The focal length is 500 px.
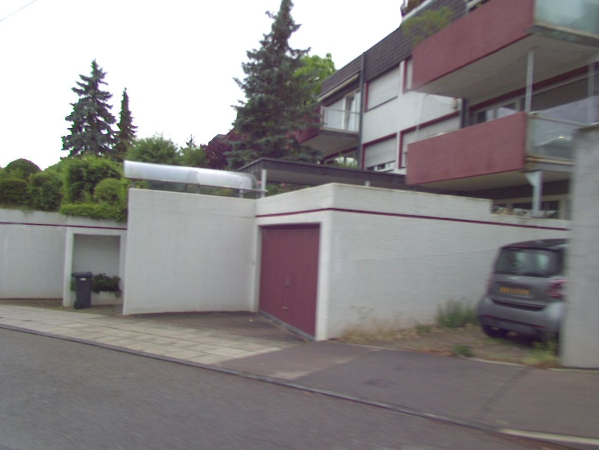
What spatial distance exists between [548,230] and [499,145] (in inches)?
81.3

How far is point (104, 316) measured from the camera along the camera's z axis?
418 inches

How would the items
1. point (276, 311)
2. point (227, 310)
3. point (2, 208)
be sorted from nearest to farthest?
point (276, 311)
point (227, 310)
point (2, 208)

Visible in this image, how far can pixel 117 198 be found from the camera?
1408 centimetres

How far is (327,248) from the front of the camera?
8427 mm

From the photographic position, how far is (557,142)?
10.4 meters

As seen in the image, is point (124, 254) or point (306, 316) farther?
point (124, 254)

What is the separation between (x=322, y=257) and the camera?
29.6ft

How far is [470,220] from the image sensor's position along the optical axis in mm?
9203

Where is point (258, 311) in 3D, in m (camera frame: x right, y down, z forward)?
(-0.99, 2.06, 12.11)

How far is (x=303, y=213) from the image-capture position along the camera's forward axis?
9.52 m

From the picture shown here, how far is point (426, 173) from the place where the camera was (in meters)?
13.2

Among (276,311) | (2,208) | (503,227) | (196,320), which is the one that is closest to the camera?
(503,227)

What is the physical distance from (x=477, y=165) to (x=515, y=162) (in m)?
1.11

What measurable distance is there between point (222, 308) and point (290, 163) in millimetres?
3968

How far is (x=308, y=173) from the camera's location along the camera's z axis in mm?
13553

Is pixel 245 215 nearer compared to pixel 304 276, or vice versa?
pixel 304 276

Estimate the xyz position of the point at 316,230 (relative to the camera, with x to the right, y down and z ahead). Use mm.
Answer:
(314, 107, 9336)

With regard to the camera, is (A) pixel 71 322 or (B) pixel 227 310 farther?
(B) pixel 227 310

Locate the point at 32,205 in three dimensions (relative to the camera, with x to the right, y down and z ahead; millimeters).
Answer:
(-8640, -606, 16074)

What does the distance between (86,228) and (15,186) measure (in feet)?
15.6

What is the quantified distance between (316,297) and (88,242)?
7876 millimetres

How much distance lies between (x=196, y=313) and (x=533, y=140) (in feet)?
26.6
